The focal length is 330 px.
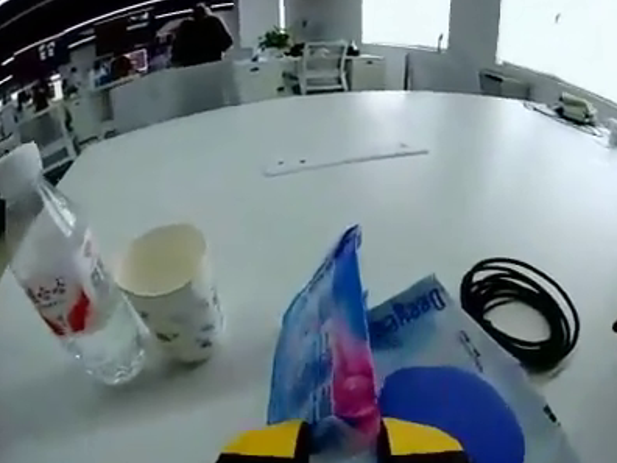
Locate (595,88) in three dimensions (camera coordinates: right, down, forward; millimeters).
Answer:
(1913, -1113, 1461)

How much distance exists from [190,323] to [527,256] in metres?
0.323

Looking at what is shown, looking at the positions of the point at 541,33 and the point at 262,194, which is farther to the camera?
the point at 541,33

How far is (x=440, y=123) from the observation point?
0.720 m

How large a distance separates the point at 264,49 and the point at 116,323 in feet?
11.931

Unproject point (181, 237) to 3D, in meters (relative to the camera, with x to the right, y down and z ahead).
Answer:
(-0.086, 0.002, 0.212)

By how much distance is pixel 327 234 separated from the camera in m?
0.336

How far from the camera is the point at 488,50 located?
7.312 ft

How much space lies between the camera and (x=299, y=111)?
0.818 meters

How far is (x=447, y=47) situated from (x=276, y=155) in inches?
118.35

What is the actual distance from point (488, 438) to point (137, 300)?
0.217 m

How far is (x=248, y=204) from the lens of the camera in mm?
399

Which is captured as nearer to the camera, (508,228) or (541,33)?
(508,228)

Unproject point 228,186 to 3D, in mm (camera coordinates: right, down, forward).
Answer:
(-113, -65, 451)

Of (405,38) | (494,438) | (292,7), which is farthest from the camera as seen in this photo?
(292,7)

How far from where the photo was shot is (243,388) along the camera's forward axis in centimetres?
19.4

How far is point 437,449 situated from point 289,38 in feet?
12.456

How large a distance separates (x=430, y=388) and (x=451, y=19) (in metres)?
3.381

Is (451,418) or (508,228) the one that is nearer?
(451,418)

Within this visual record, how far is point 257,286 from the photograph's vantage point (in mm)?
277

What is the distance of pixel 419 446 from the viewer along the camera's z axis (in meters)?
0.078

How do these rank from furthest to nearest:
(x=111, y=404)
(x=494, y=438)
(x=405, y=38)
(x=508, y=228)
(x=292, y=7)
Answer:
(x=292, y=7) > (x=405, y=38) > (x=508, y=228) > (x=111, y=404) > (x=494, y=438)

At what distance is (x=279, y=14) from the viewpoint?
15.675ft
